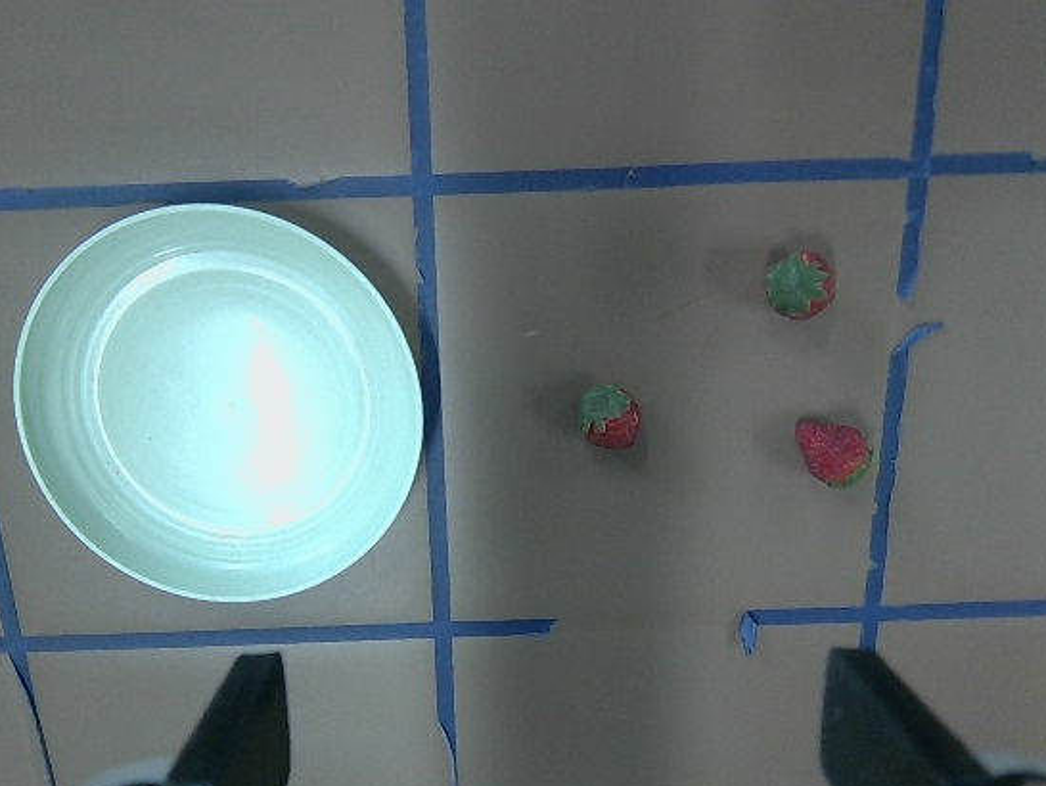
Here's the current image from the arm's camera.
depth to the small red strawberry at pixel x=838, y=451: 447 mm
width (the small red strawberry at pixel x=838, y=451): 34 mm
